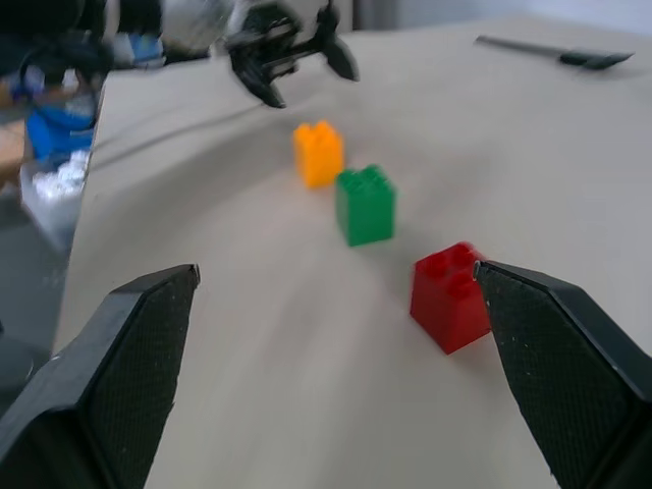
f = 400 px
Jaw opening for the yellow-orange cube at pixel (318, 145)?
3.9 cm.

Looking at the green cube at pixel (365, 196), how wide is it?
4.0 cm.

